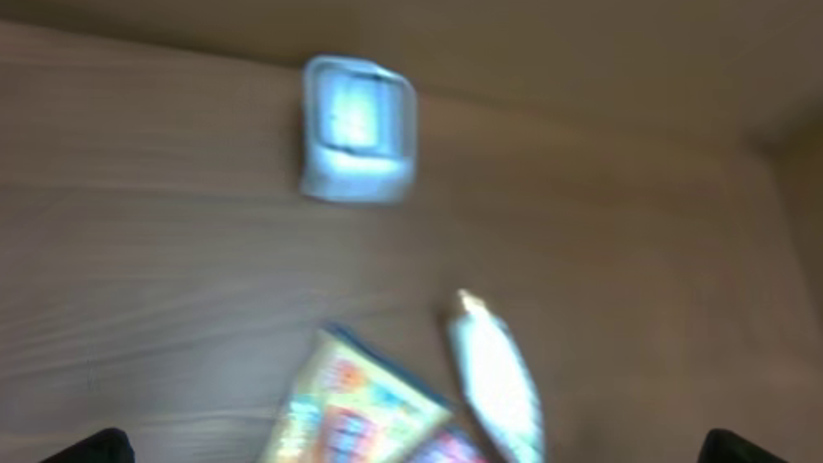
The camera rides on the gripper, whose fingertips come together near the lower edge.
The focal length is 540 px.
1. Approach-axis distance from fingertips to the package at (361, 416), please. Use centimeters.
29.9 centimeters
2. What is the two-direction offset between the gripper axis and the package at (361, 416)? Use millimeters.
40 millimeters left; 253 millimeters down
